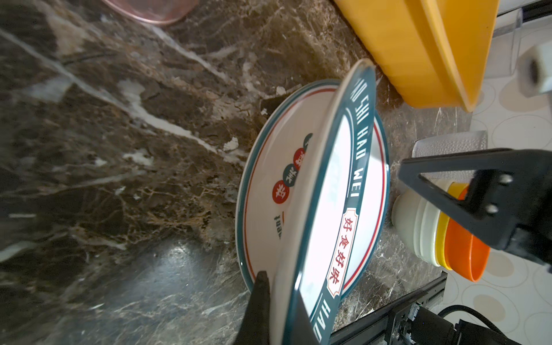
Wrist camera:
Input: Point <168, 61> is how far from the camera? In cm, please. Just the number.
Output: 10.9
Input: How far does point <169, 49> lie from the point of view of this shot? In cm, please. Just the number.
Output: 10.8
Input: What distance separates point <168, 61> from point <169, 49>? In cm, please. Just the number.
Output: 0.6
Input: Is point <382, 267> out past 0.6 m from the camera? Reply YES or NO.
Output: NO
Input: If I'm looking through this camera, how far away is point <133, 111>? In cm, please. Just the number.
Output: 10.2
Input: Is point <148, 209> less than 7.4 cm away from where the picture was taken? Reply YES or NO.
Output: NO
